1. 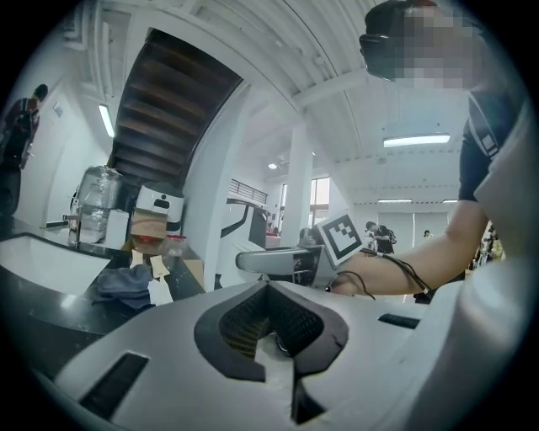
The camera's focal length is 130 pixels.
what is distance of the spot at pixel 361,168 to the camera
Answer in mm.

2402 mm

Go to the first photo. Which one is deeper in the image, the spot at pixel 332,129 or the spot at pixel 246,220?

the spot at pixel 332,129

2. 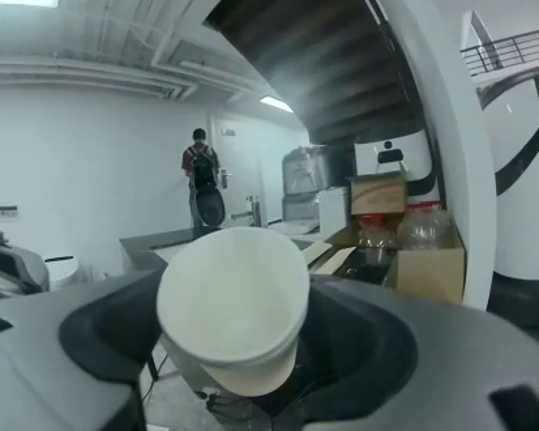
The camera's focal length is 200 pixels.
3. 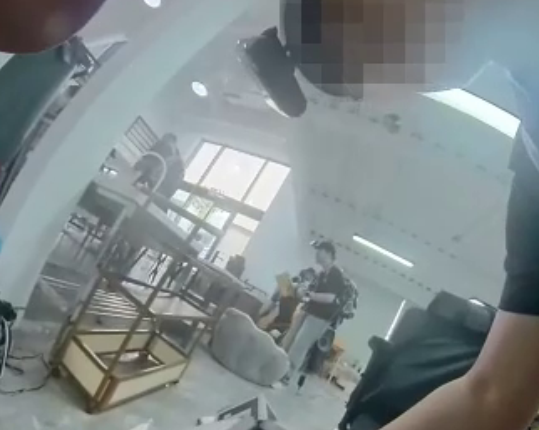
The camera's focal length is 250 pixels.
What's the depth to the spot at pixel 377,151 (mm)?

3065 mm

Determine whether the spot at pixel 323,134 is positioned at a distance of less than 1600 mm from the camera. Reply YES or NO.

NO

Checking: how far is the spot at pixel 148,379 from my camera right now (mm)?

866 mm

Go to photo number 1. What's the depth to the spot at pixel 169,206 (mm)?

1121 mm

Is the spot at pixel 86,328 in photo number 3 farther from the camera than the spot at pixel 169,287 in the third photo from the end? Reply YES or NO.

YES

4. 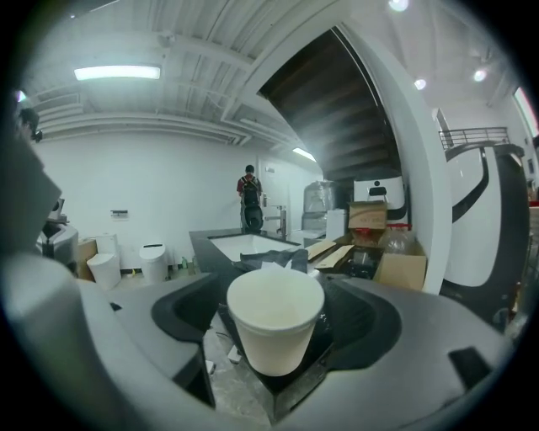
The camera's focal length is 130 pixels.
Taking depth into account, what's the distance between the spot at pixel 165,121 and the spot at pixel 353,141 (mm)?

2819 mm

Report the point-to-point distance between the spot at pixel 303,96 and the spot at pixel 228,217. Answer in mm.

2260 mm

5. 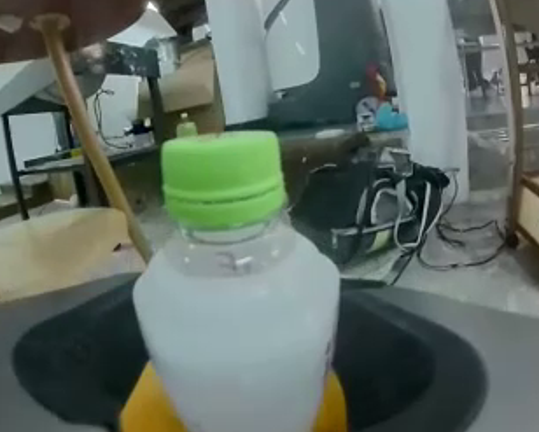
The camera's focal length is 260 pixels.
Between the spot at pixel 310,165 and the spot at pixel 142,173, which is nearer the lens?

the spot at pixel 310,165

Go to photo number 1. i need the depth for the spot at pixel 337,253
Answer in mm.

166 mm

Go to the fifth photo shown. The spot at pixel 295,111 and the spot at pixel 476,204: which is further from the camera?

the spot at pixel 295,111

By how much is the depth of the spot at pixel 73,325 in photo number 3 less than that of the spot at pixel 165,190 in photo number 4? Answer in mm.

1055 mm

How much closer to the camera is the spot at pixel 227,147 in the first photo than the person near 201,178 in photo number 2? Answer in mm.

1093 mm

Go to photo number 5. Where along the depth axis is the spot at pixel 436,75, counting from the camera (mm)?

760 mm

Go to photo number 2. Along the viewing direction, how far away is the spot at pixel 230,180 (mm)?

2913 mm

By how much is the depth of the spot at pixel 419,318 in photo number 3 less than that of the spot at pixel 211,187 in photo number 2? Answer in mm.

1121 mm

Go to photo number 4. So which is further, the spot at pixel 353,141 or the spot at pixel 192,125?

the spot at pixel 192,125

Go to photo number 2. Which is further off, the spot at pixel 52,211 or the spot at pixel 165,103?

the spot at pixel 165,103

